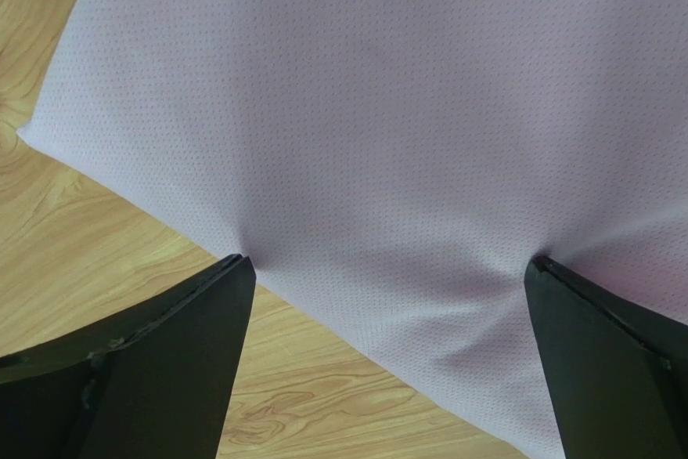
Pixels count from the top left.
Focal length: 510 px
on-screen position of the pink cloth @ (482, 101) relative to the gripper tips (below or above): above
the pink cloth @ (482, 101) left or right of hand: right
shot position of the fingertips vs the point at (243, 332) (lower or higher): higher
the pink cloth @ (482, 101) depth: 13.0 cm
